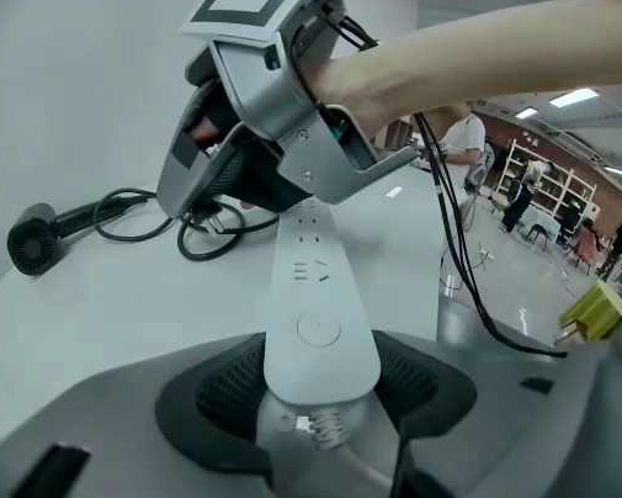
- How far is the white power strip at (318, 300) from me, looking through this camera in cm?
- 9.9 cm
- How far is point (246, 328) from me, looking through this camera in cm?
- 11.8 cm
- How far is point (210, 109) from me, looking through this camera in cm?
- 9.0 cm
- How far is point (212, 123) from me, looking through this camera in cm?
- 9.6 cm
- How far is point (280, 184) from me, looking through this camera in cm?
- 15.2 cm
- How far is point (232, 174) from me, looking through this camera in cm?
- 13.4 cm
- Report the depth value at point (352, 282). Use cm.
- 10.6 cm
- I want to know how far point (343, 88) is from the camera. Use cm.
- 9.4 cm
